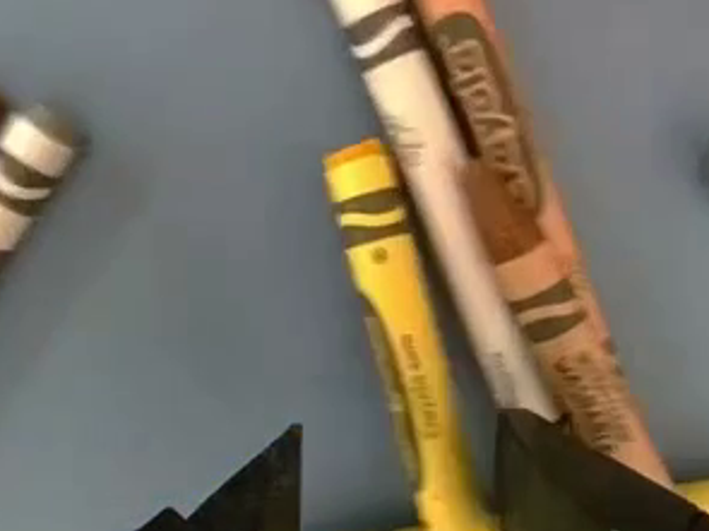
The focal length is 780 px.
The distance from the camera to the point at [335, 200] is 10.5 cm.
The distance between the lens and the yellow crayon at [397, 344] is 10.4 cm.
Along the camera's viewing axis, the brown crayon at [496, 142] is 10.4 cm out.
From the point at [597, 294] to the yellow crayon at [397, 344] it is 3.3 cm.
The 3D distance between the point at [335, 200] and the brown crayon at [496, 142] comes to 2.2 cm.
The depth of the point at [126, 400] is 11.1 cm.
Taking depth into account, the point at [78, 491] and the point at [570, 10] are 9.8 cm apart.
